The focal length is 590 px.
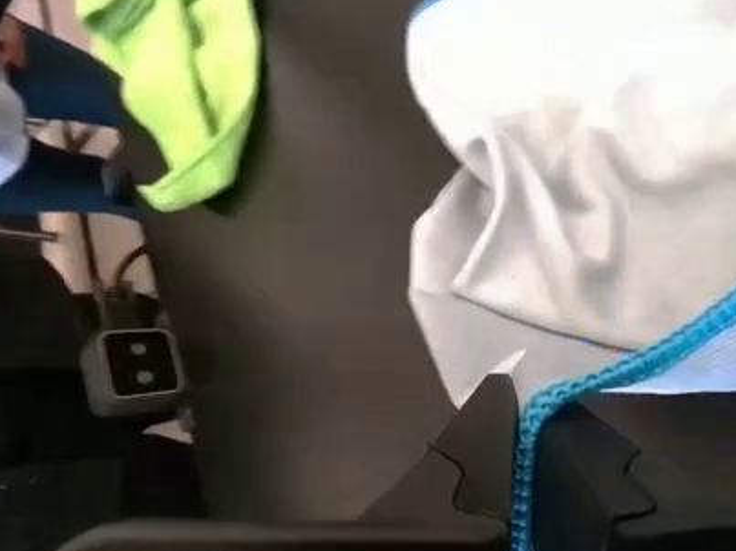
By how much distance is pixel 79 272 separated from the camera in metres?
2.345

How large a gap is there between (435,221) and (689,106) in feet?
0.332

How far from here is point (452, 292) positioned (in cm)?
22.7

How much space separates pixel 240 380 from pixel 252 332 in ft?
0.099

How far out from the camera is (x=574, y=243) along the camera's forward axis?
20.4 centimetres

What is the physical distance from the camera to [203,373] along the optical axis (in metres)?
0.382

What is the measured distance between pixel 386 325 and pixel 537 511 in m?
0.206

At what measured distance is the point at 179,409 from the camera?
38.7cm

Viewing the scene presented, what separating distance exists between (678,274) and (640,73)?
75 millimetres

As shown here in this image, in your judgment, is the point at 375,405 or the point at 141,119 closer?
the point at 375,405

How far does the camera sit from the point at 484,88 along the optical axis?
0.244 meters

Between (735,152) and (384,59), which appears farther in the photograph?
(384,59)

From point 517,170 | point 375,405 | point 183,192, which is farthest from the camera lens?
point 183,192

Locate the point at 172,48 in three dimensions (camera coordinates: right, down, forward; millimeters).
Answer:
(-116, -137, 381)

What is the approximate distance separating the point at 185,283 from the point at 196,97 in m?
0.116

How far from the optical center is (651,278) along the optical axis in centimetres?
19.0

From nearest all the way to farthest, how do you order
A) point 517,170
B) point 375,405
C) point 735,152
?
point 735,152 → point 517,170 → point 375,405

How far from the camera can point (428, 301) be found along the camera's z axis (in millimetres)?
233

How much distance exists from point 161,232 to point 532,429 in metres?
0.380

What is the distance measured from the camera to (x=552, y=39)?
0.230m

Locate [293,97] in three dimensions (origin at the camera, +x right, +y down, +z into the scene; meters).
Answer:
(-0.040, -0.099, 0.341)

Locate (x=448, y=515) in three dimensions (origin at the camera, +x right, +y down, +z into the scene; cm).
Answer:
(0.8, 2.3, 5.5)

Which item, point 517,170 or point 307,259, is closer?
point 517,170
